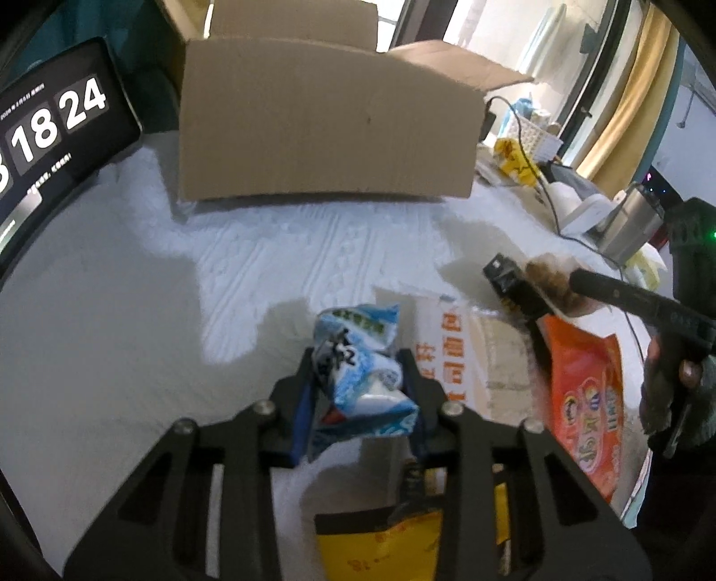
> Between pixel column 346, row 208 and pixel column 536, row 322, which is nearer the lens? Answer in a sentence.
Measured from the camera, the closer of pixel column 536, row 322 and pixel column 346, row 208 is pixel column 536, row 322.
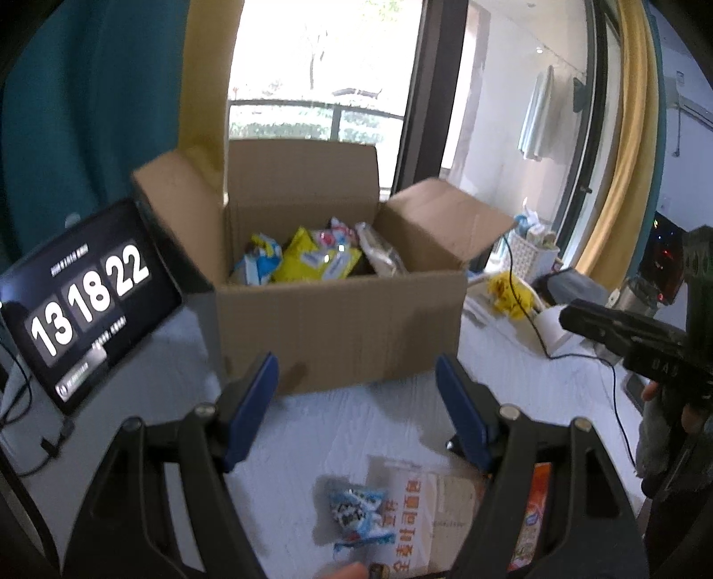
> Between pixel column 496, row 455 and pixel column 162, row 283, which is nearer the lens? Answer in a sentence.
Measured from the camera, the closer of pixel column 162, row 283 and pixel column 496, row 455 is pixel column 496, row 455.
